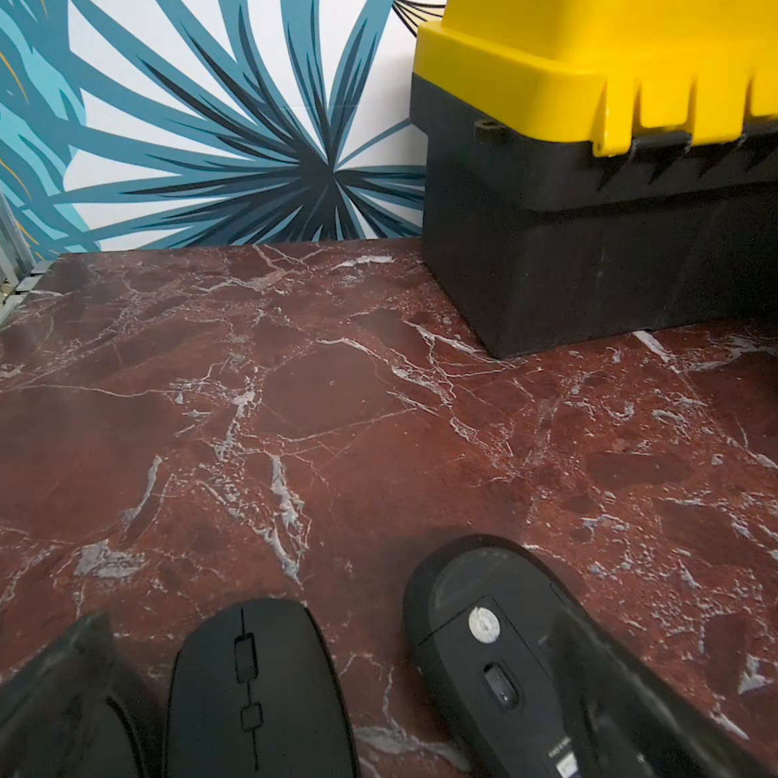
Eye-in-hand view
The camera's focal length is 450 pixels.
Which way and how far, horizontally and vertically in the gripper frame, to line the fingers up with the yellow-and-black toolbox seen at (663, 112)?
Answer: Right by 13.7 centimeters, up by 9.4 centimeters.
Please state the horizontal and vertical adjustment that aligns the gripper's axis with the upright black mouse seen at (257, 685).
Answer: Left by 2.4 centimeters, down by 6.5 centimeters.
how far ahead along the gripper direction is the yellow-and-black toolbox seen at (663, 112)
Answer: Around 14.8 centimeters.
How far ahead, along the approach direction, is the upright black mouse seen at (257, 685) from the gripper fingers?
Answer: Around 2.7 centimeters.
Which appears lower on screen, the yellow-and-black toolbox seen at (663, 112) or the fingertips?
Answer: The fingertips.
